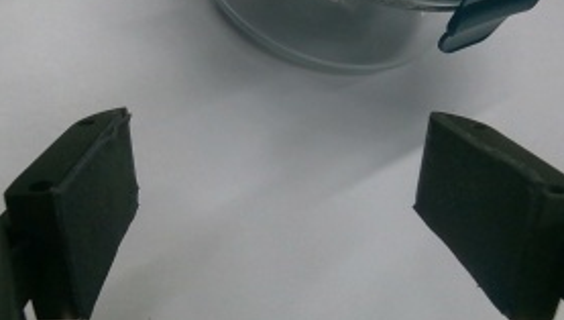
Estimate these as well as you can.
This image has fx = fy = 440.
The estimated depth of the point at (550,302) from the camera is 0.082 metres.
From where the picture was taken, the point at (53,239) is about 0.071 metres away.
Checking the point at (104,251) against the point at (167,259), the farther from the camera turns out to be the point at (167,259).
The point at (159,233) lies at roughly 0.142 metres from the camera.
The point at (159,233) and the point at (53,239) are 0.072 metres apart.
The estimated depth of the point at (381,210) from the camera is 0.171 metres.
